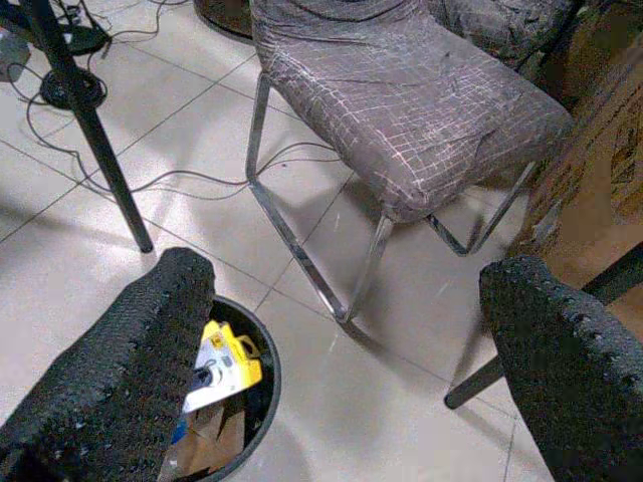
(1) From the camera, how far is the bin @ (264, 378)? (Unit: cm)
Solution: 58.3
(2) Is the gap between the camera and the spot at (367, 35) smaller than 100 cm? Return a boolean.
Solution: true
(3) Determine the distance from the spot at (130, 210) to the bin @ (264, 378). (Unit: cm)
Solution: 45.4
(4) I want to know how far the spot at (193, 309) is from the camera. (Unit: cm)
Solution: 8.7
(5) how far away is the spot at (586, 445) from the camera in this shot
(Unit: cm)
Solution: 6.8
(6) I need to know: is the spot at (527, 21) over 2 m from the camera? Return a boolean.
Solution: false
